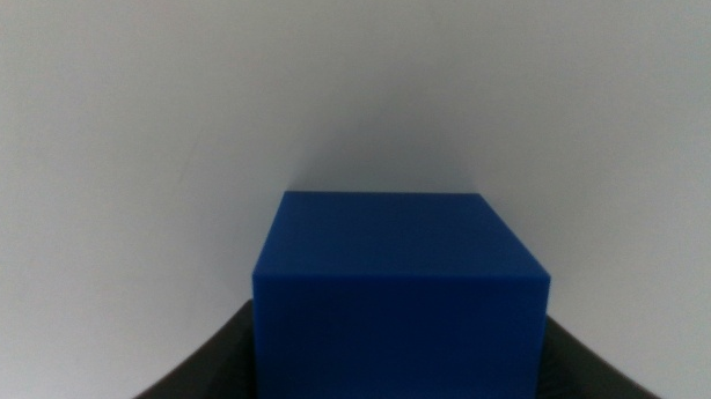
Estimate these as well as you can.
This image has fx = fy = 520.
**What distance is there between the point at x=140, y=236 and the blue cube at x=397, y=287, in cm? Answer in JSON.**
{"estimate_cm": 9.6}

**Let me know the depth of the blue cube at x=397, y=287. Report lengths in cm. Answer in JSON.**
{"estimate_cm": 9.5}

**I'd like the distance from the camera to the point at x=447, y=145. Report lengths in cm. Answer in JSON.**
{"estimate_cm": 14.6}

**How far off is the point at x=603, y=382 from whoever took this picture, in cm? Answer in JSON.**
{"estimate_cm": 8.3}

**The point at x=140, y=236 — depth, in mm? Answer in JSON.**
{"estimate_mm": 158}

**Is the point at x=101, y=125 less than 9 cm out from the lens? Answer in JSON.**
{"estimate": false}

